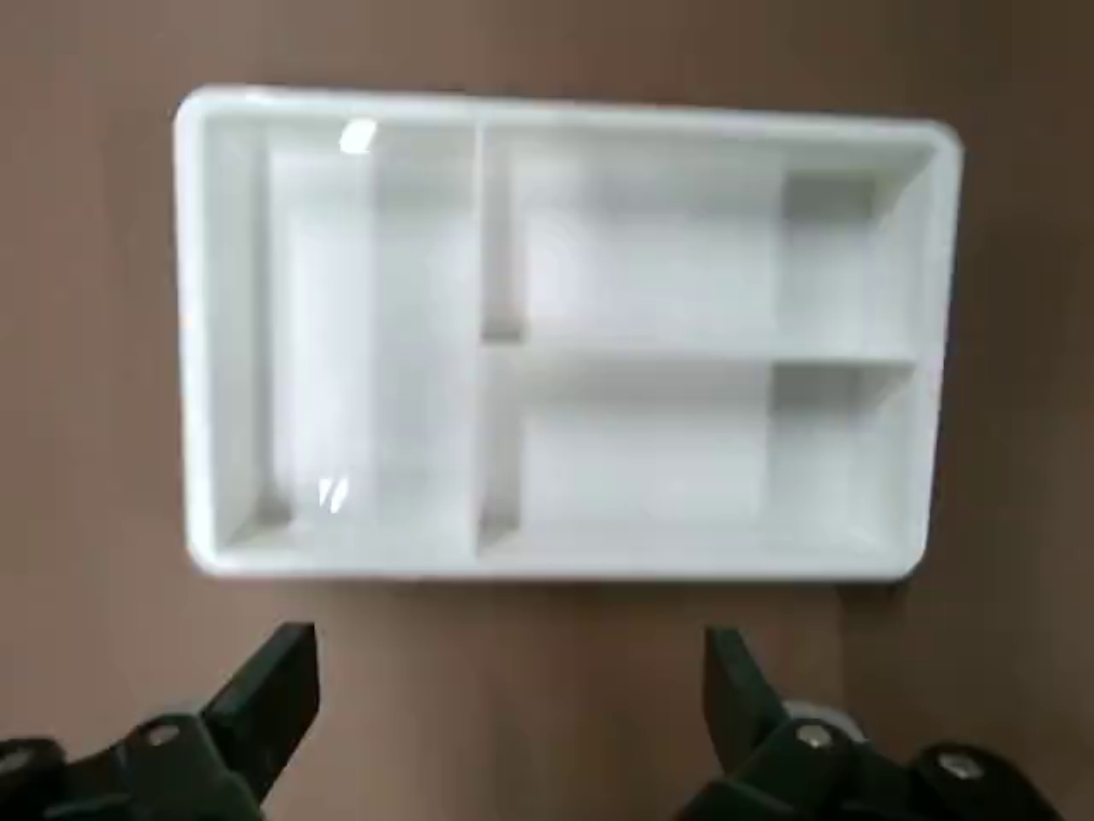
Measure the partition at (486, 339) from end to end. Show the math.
Real size ≈ 23.7 cm
Edge pixels: (179, 331), (943, 351)
Size in the image = √((943 − 179)² + (351 − 331)²) = 764 px
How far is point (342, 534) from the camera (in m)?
0.23
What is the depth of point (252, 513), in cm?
22.4
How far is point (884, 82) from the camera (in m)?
0.23
